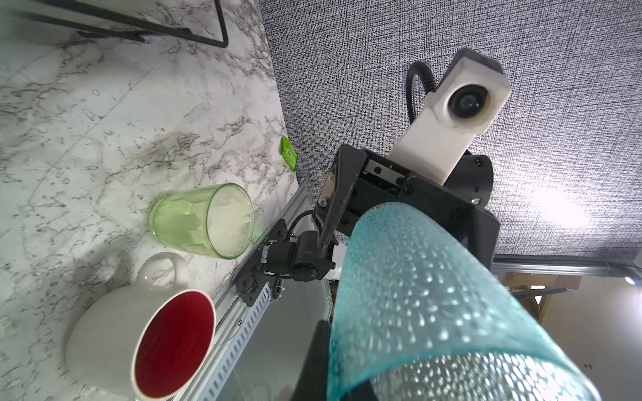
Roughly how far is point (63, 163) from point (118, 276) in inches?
4.25

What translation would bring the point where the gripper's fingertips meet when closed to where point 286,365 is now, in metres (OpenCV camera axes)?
(-0.110, 0.344, 0.491)

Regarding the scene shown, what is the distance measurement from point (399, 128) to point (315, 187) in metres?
0.30

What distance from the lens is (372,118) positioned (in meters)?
0.60

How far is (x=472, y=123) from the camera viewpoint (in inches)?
5.82

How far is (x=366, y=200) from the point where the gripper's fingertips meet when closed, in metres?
0.10

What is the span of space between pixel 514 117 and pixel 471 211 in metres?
0.55

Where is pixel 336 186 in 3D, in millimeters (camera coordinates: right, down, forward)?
(7, -12, 161)

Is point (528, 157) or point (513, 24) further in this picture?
point (528, 157)

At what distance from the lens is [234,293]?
0.39 meters

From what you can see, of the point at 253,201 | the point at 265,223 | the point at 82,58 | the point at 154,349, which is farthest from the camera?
the point at 265,223

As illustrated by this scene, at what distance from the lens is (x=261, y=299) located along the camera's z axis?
0.47m

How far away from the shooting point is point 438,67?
522 mm

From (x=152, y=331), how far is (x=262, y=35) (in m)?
0.53

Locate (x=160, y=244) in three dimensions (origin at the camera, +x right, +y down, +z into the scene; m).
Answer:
(-0.200, 0.045, 0.267)

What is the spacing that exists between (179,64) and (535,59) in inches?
26.65

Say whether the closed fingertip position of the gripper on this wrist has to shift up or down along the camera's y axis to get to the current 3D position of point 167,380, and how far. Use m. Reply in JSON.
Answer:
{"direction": "down", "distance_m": 0.101}

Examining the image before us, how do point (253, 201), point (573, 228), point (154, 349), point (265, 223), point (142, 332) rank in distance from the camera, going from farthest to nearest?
point (573, 228), point (265, 223), point (253, 201), point (154, 349), point (142, 332)

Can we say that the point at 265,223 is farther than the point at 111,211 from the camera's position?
Yes

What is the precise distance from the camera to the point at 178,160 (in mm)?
291

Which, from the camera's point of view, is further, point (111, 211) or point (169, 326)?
point (169, 326)

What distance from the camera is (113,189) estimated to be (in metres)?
0.22

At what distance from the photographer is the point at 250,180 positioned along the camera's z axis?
441 millimetres

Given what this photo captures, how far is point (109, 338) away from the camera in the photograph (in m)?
0.18

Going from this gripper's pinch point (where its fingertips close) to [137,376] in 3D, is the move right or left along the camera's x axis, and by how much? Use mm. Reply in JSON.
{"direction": "left", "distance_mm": 164}

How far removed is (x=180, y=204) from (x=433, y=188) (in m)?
0.25

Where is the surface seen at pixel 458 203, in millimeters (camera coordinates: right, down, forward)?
(94, -1, 162)
